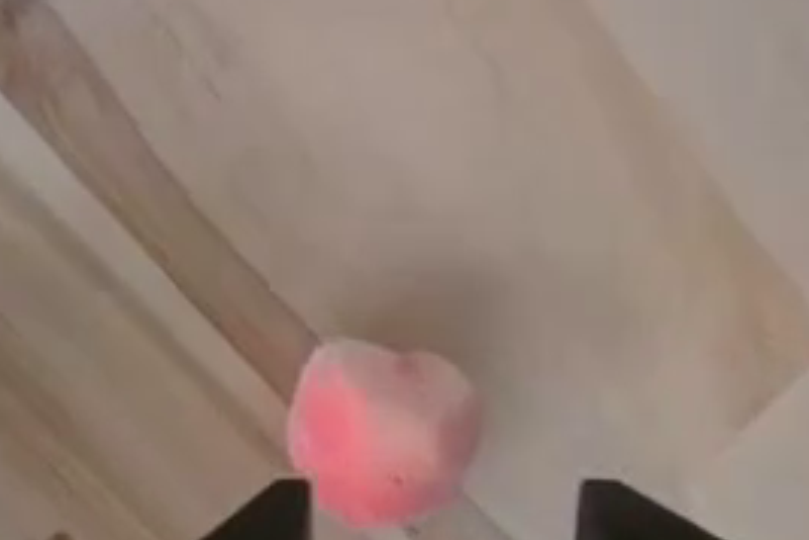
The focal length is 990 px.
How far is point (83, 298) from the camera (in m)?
0.17
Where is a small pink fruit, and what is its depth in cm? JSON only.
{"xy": [383, 423], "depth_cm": 15.3}
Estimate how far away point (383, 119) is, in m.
0.18
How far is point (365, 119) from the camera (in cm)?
17.7
